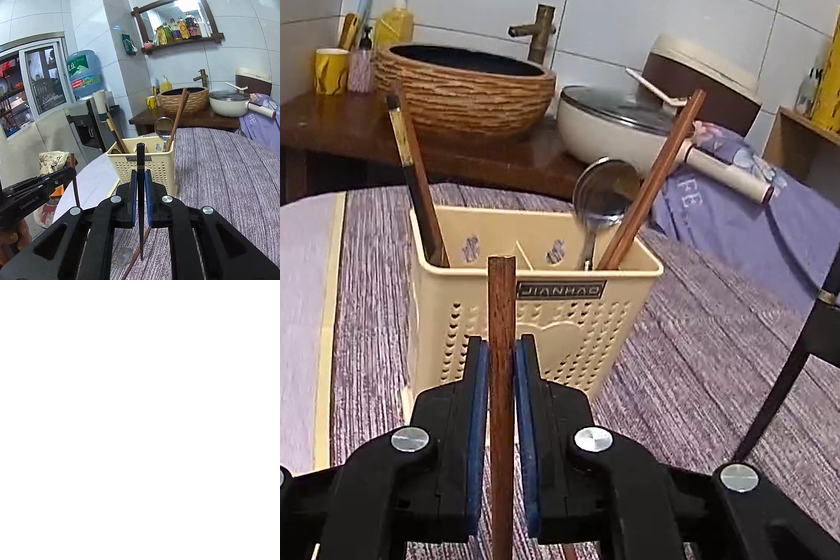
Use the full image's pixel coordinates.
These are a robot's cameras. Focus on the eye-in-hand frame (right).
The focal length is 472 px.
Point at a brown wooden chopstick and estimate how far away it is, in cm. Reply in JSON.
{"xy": [501, 449], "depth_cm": 12.1}
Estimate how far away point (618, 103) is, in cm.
88.6
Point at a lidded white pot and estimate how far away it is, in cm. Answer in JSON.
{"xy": [612, 126], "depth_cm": 81.1}
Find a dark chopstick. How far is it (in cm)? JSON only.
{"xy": [416, 181], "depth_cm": 26.5}
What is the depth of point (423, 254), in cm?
23.6
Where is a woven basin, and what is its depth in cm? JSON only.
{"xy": [467, 88], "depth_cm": 80.6}
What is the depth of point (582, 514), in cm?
6.5
